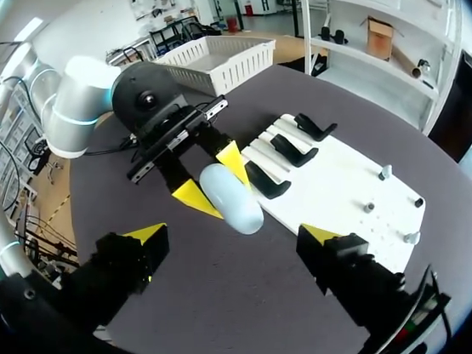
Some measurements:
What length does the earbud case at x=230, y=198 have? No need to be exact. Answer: 5cm.
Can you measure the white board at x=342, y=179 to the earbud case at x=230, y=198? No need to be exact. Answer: 18cm.
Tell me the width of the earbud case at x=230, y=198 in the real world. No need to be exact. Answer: 2cm.
